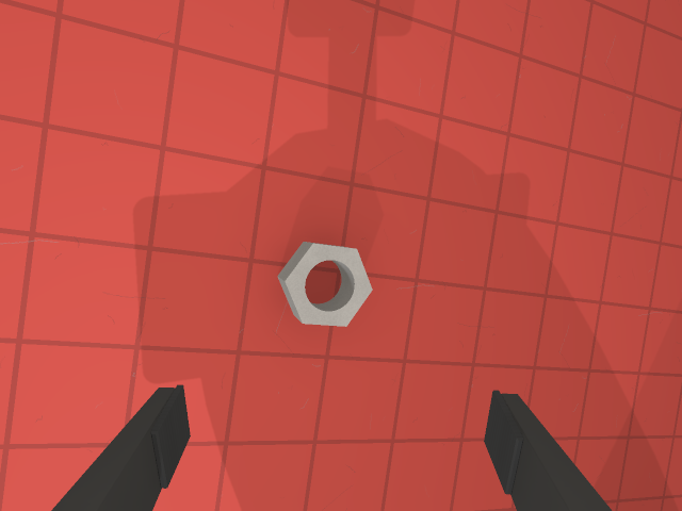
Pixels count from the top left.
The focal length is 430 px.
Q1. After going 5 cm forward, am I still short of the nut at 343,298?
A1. Yes

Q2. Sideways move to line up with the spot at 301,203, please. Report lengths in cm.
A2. My estimate is 2.0 cm left.

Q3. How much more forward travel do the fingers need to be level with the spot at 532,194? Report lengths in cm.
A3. 16.8 cm from the fingertips.

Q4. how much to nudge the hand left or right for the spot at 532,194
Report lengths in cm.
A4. About 11.8 cm right, I think.

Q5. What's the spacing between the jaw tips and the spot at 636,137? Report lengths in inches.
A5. I estimate 11.4 in.

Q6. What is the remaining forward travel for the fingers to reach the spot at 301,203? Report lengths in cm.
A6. 12.1 cm.

